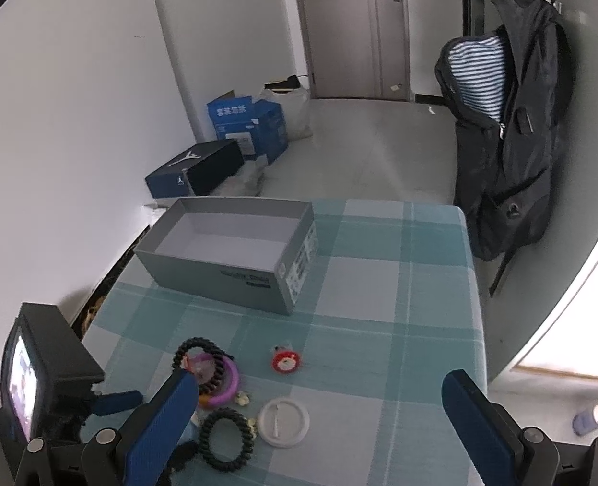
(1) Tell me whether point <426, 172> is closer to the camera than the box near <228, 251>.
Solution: nope
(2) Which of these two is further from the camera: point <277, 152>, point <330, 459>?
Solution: point <277, 152>
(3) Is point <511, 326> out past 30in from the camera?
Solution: nope
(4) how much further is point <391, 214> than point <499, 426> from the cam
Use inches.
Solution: approx. 11.6in
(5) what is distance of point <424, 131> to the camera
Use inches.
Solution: approx. 62.8in
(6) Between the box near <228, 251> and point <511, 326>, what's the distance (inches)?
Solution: approx. 21.1in
